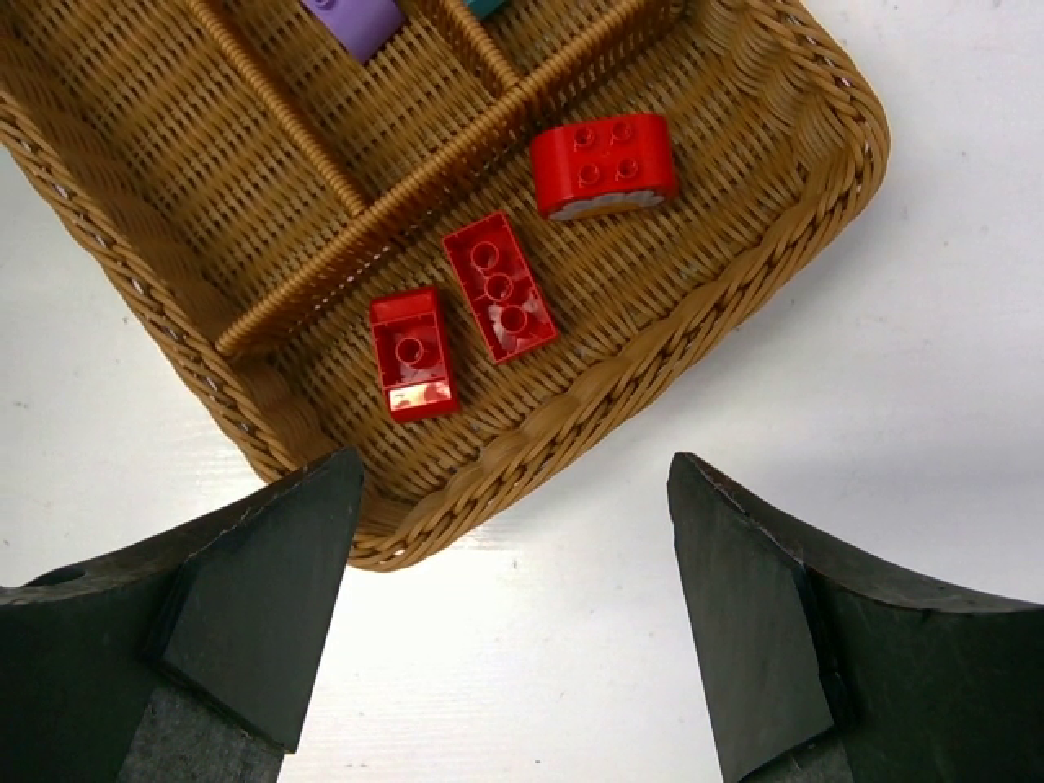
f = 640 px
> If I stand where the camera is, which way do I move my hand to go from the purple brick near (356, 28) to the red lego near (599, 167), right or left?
right
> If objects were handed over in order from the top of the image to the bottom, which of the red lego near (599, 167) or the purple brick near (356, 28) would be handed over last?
the red lego
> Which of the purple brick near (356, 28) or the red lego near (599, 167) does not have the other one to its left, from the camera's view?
the purple brick
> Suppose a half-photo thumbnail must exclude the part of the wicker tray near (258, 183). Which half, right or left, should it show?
right
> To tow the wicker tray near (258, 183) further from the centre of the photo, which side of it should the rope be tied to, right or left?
left
